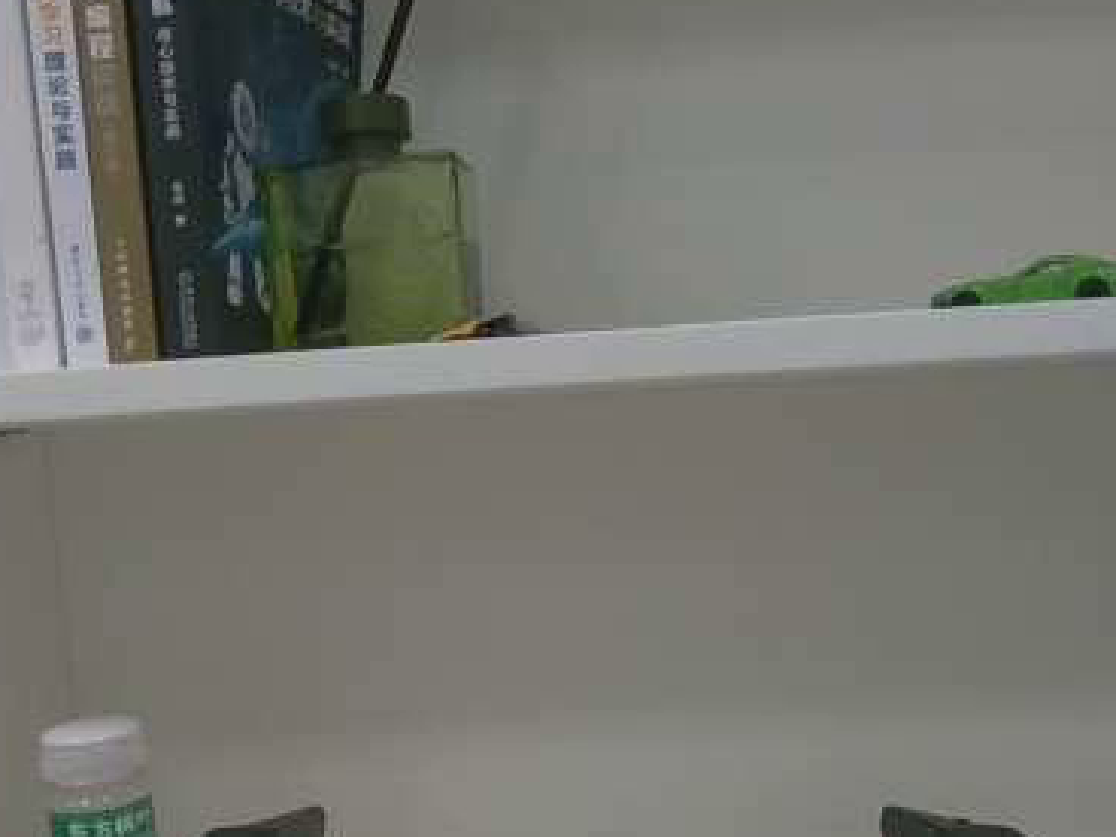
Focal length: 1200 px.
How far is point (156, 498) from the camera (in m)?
0.67
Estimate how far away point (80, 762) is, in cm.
47.1
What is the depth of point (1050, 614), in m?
0.66
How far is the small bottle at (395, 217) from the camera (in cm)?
54.2
